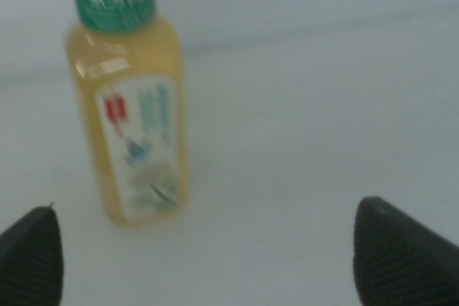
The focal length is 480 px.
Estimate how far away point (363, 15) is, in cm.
51.0
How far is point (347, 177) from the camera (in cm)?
36.5
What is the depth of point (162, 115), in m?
0.270
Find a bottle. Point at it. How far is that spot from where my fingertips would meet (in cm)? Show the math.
Where the fingertips would meet: pixel (211, 233), depth: about 11.9 cm
Bottle: pixel (123, 55), depth: about 24.1 cm
Ahead = object depth - fingertip depth = 24.1 - 11.9 = 12.2 cm
Right of the fingertips: about -4.0 cm
Down from the fingertips: about -6.0 cm
Distance = sqrt(ahead^2 + right^2 + down^2) = sqrt(12.2^2 + (-4.0)^2 + (-6.0)^2) = 14.2 cm
